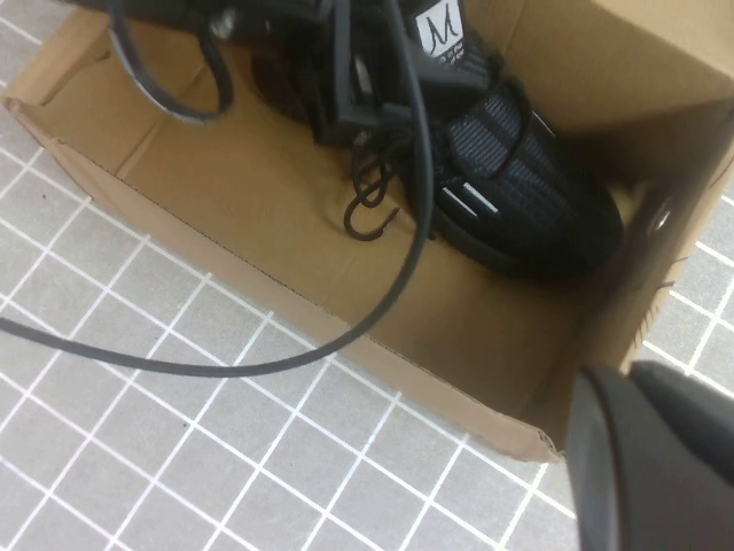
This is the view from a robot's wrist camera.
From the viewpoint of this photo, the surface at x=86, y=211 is 0.461 m away.
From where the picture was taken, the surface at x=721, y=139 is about 0.365 m away.
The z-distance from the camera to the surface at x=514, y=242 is 0.433 m.
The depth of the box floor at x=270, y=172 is 0.468 m.
